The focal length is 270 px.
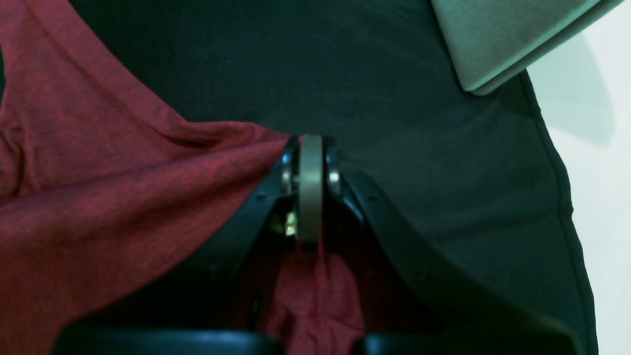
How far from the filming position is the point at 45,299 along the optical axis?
0.14 m

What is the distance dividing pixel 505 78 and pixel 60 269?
0.32 meters

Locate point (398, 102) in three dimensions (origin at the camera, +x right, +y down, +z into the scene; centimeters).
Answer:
(6.9, -6.3, 22.7)

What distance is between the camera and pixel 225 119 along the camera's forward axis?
0.20m

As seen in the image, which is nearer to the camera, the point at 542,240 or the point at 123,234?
the point at 123,234

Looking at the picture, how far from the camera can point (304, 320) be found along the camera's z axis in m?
0.16

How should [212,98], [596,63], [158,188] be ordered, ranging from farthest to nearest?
1. [596,63]
2. [212,98]
3. [158,188]

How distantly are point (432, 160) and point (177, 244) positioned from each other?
0.635ft

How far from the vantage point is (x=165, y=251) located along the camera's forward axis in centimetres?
15.1

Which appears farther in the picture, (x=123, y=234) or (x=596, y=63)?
(x=596, y=63)

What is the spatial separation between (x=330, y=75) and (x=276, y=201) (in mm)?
170

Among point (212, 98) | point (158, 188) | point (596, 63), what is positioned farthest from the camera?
point (596, 63)

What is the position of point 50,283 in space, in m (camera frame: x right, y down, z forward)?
(-0.140, 0.056, 0.140)

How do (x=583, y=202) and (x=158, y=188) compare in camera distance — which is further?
(x=583, y=202)

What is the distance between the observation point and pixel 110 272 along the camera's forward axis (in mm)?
147

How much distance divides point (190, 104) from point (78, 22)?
0.09 meters

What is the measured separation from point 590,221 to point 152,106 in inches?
14.21

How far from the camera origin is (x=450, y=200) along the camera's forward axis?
0.710ft

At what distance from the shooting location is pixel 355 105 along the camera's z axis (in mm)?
220

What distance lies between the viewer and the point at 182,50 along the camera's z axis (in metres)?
0.20

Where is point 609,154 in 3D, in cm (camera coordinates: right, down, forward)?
(28.2, -2.3, 25.5)

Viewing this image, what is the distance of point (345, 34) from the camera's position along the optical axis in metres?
0.23

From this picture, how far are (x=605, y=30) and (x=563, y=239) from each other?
24.8 cm
